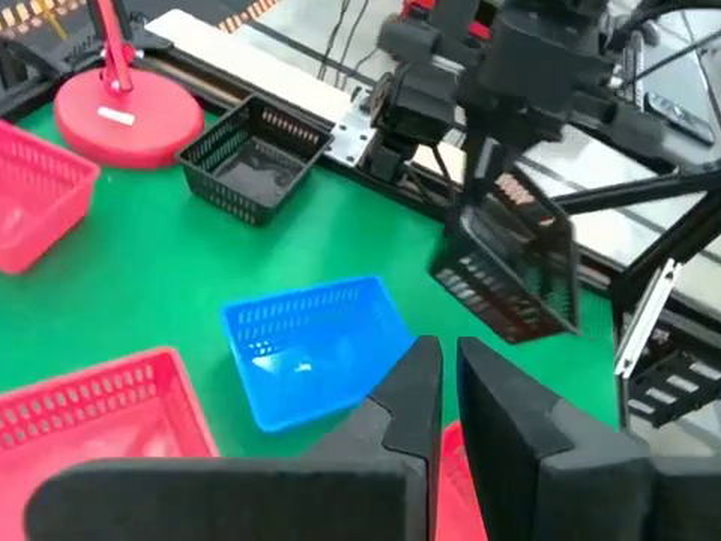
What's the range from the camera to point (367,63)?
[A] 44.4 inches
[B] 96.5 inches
[B] 96.5 inches
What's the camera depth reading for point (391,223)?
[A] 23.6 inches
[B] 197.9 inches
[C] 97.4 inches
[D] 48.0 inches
[A] 23.6 inches
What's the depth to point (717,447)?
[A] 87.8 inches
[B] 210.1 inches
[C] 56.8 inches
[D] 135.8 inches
[C] 56.8 inches
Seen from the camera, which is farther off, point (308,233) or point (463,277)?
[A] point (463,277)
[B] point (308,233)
[B] point (308,233)
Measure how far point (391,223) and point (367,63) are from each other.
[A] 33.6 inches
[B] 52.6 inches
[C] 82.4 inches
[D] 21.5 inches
[C] 82.4 inches
